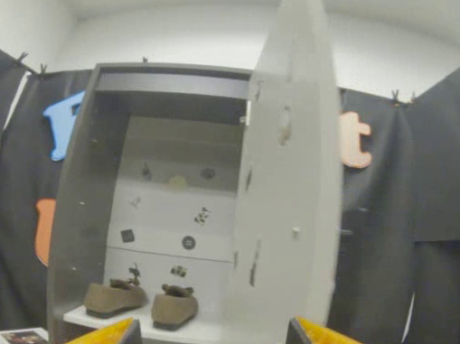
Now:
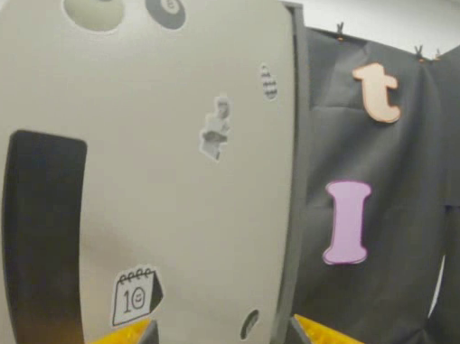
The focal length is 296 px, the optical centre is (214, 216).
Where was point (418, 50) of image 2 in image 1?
[395, 94]
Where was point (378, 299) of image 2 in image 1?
[351, 327]
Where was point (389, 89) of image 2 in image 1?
[363, 136]
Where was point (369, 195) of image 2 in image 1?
[343, 234]
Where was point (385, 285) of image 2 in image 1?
[357, 315]
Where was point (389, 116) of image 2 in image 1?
[361, 161]
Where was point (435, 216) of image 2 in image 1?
[405, 250]
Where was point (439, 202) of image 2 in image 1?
[409, 238]
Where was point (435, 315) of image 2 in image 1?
[407, 340]
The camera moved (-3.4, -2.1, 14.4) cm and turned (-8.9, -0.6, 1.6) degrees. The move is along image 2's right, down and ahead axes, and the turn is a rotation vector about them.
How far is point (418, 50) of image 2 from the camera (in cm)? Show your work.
Match in image 1: (395, 94)
Lens distortion: too large to triangulate
Estimated depth ≈ 88.9 cm
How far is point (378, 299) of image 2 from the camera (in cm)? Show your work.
Match in image 1: (351, 327)
Lens distortion: too large to triangulate
Estimated depth ≈ 95.2 cm
